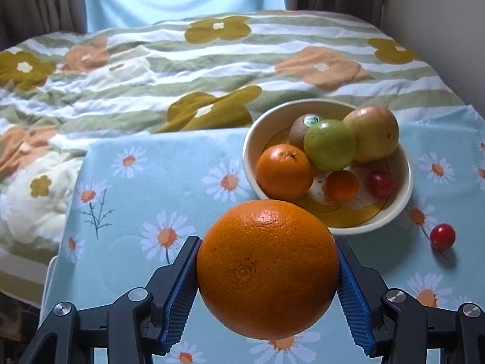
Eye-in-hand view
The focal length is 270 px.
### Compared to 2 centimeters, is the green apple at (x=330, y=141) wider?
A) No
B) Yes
B)

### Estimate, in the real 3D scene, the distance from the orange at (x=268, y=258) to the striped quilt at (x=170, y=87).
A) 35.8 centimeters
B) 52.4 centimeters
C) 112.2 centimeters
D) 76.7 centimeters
D)

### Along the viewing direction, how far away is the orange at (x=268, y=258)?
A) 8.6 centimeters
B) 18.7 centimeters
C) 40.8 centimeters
A)

